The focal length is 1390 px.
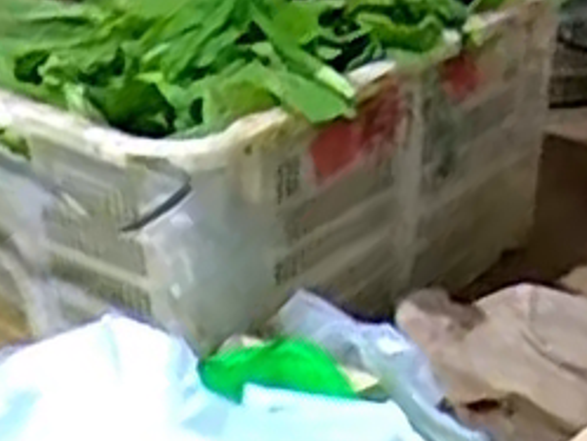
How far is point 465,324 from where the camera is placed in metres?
1.44

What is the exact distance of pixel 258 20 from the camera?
4.058ft

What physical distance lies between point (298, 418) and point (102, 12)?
55.1cm

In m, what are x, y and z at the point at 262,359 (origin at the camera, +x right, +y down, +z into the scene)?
(-0.026, 0.120, 1.209)

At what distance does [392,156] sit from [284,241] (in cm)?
15.8

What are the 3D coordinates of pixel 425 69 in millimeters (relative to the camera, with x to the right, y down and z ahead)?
(127, -145, 1331)

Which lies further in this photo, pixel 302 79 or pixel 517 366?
pixel 517 366

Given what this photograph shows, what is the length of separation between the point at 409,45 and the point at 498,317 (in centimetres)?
32.6

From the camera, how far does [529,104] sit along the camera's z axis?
5.207 ft

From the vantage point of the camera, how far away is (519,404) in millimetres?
1312

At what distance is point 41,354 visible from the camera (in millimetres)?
1089

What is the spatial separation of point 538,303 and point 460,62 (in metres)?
0.26

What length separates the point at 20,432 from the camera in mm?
1023

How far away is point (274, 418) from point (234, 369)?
106 millimetres

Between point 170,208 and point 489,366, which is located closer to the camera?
point 170,208

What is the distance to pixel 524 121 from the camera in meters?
1.59

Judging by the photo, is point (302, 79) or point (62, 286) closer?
point (302, 79)

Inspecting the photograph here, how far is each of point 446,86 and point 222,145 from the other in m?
0.38

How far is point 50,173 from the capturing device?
1.22m

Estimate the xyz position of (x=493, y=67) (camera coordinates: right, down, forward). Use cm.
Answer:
(21.2, -16.2, 145.8)

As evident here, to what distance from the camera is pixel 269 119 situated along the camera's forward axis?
1.18m
